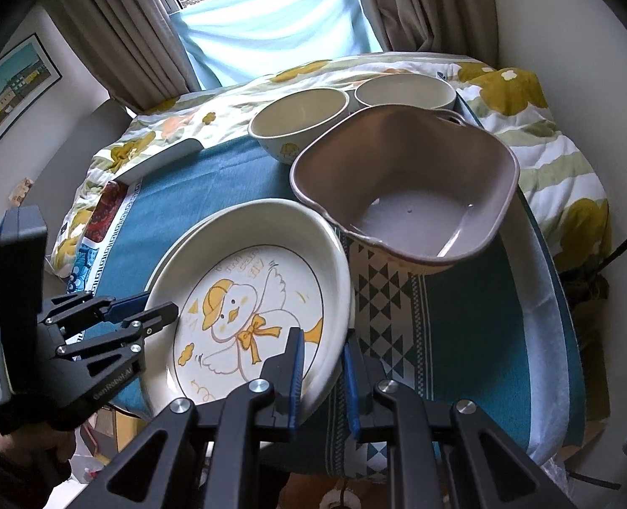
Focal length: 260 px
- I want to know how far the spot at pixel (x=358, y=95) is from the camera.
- 24.6 centimeters.
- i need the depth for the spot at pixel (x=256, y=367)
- 13.1 centimeters.
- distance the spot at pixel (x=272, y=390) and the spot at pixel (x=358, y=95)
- 28.8 centimeters.
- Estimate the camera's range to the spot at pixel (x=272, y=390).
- 7.3 centimeters.
